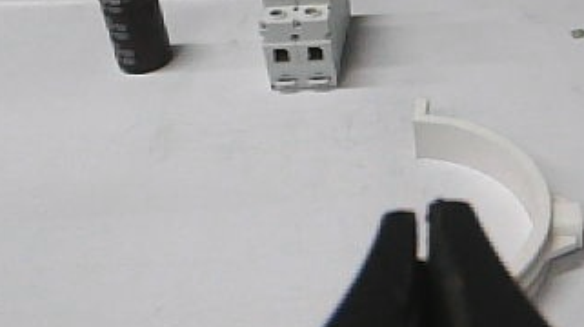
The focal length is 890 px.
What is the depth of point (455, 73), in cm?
47.1
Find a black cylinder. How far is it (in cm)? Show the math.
Location: (131, 15)
Opposite edges: (109, 32), (162, 18)
Size in pixels = sqrt((162 - 109)^2 + (32 - 18)^2) = 55 px
Real size ≈ 2.8 cm
Depth = focal length * real size / size in pixels = 890 * 2.8 / 55 = 45.3 cm
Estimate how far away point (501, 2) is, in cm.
53.3
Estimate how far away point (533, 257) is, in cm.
32.8
